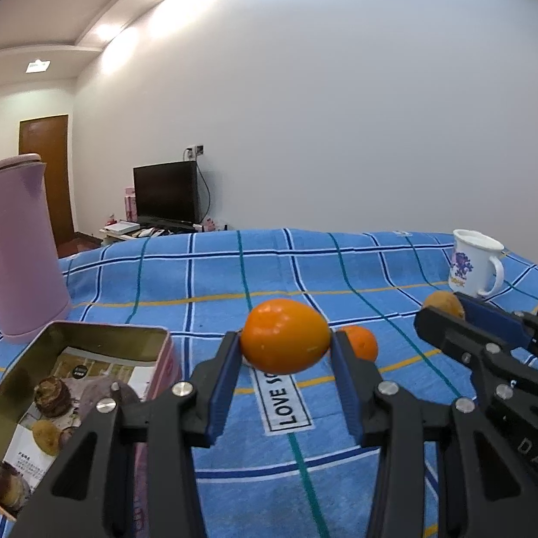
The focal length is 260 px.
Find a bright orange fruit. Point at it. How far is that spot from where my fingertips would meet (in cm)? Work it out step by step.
Where the fingertips would meet: at (285, 341), depth ≈ 13.1 cm
Bright orange fruit: at (284, 336), depth ≈ 10.6 cm
Ahead = object depth − fingertip depth = 10.6 − 13.1 = -2.5 cm
Right of the fingertips ≈ 0.0 cm
Down from the fingertips ≈ -0.9 cm
Straight-line distance = √(ahead² + right² + down²) = √((-2.5)² + 0.0² + (-0.9)²) = 2.7 cm
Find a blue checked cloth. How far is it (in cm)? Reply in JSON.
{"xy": [304, 482], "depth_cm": 12.9}
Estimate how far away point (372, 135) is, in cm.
118.1
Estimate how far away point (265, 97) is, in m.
1.349
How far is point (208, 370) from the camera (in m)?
0.089
